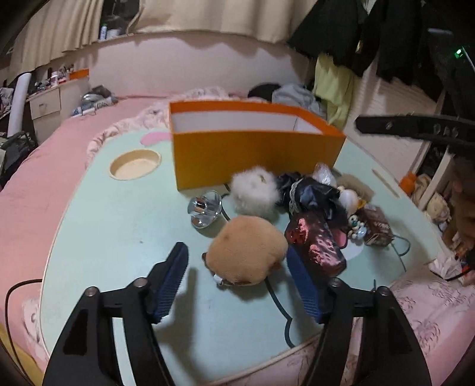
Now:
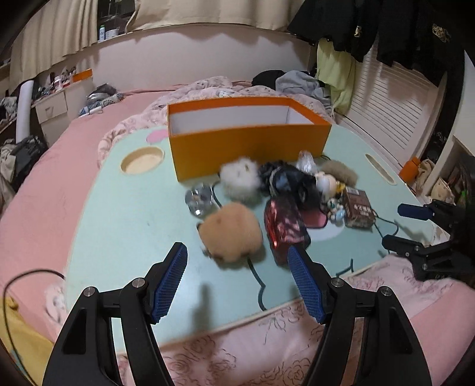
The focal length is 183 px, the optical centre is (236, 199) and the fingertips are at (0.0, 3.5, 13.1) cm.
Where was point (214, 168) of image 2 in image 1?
[219, 177]
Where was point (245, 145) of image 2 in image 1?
[254, 152]
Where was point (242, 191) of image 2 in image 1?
[259, 205]
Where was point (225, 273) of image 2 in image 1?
[243, 304]
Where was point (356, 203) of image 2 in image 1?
[376, 220]
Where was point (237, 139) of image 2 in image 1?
[244, 144]
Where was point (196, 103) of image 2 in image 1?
[200, 104]
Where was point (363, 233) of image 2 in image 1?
[381, 251]
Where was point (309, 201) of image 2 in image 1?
[336, 218]
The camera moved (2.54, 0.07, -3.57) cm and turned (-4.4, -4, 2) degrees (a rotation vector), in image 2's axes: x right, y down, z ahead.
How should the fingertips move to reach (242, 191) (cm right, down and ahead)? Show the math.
Match in image 1: (259, 205)
Lens distortion: small
With the camera's turn undone = (259, 205) rotated by (4.4, 4, -2) degrees = (272, 190)
Parallax in x = 272 - 242 = 30 px
Pixels from centre = 272 - 236 = 36 px
Depth = (focal length * move right - pixels from centre * move ahead) / parallax = (183 * 2.54 - 36 * (-3.57)) / 30 = (464.82 - (-128.52)) / 30 = 593.34 / 30 = 19.8 cm
Right of the camera = (x - centre x) * depth / focal length = (242 - 236) * 19.8 / 183 = 0.6 cm
Down from the camera = (y - centre y) * depth / focal length = (191 - 199) * 19.8 / 183 = -0.9 cm
From the fingertips = (right, down, depth) - fingertips = (0.6, -0.9, 19.8) - (0.0, 3.5, 13.1) = (0.6, -4.4, 6.7) cm
If I closed now, would that point be between the fingertips? no
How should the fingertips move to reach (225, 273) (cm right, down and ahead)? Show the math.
Match in image 1: (243, 304)
Lens distortion: significant, but it mostly cancels in the depth
With the camera's turn undone = (243, 304) rotated by (4.4, 4, -2) degrees = (259, 286)
Parallax in x = 259 - 225 = 34 px
Pixels from centre = 259 - 236 = 23 px
Depth = (focal length * move right - pixels from centre * move ahead) / parallax = (183 * 2.54 - 23 * (-3.57)) / 34 = (464.82 - (-82.11)) / 34 = 546.93 / 34 = 16.1 cm
Right of the camera ~ -1.0 cm
Down from the camera ~ 6.9 cm
From the fingertips = (right, down, depth) - fingertips = (-1.0, 6.9, 16.1) - (0.0, 3.5, 13.1) = (-1.0, 3.4, 3.0) cm
If I closed now, would that point be between the fingertips? no
